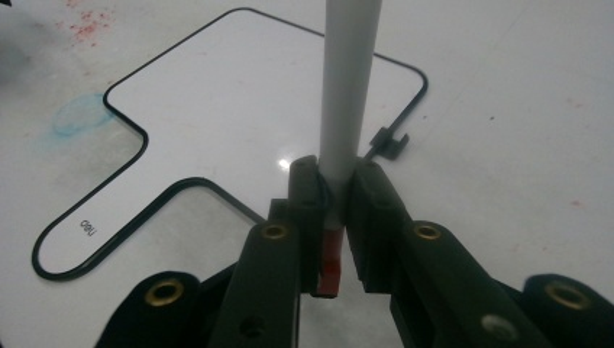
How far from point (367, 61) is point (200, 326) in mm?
65

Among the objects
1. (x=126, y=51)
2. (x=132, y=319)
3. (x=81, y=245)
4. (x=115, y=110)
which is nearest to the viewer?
(x=132, y=319)

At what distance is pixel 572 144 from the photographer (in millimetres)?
188

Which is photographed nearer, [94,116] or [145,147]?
[145,147]

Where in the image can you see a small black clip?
[388,144]

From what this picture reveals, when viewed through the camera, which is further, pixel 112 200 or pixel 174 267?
pixel 112 200

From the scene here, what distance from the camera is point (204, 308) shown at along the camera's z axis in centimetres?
6.1

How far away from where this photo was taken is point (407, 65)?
0.235 metres

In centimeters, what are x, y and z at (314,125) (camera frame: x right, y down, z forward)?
(0.6, -3.2, 20.9)

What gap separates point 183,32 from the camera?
0.964ft

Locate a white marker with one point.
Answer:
(349, 87)

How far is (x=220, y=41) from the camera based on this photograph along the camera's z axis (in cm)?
27.4

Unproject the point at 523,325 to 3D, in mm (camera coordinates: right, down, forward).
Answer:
(33, 23, 47)

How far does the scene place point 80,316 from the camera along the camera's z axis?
0.153m

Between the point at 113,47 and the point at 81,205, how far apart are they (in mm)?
176

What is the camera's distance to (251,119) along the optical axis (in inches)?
8.51

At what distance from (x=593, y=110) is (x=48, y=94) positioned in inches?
15.78

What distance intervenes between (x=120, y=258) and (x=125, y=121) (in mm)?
106

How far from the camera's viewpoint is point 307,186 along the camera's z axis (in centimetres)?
8.6
